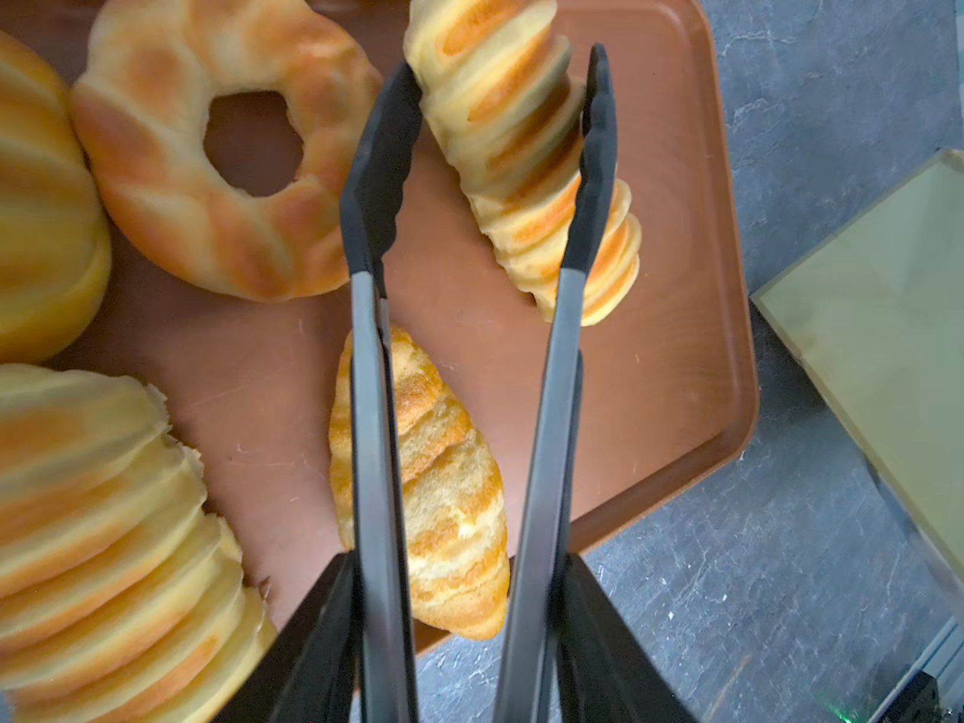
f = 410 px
<question>Compute the x-y correction (tool frame, no approach) needed to point the gripper at the ridged roll near x=514, y=143. Reply in plain English.</question>
<answer>Needs 2.4 centimeters to the right and 8.4 centimeters up to point at the ridged roll near x=514, y=143.</answer>
<question>Robot, how far forward along the tool axis is the ridged roll near x=514, y=143 from your fingertips? Tell me briefly.</question>
<answer>Something like 10.4 centimeters.</answer>
